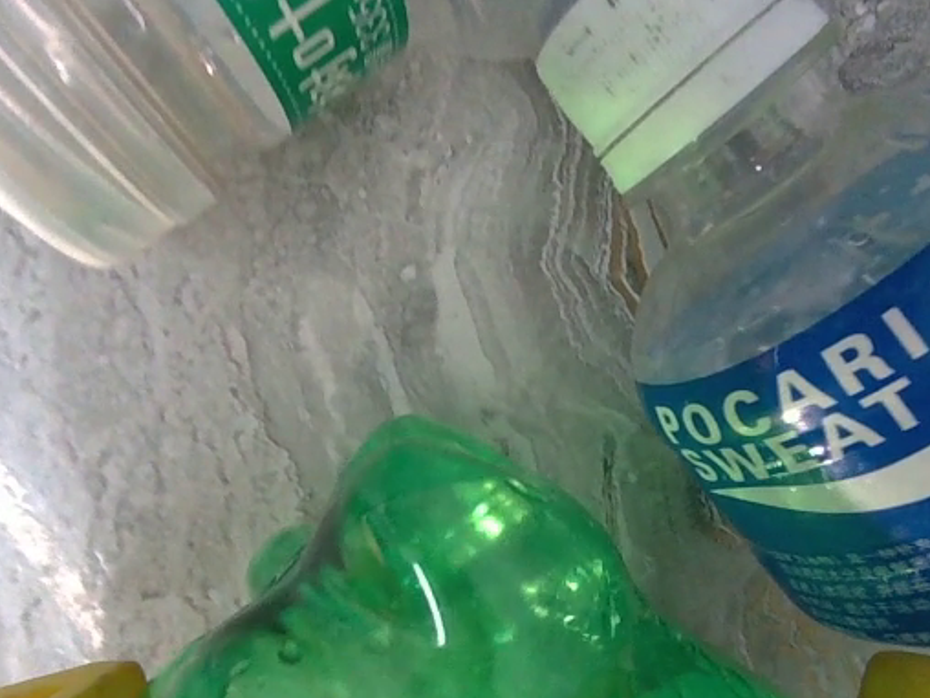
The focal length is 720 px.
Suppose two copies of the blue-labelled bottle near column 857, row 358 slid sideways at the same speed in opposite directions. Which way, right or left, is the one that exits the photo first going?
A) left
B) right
B) right
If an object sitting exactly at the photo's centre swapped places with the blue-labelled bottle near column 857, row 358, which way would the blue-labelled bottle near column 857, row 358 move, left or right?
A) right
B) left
B) left
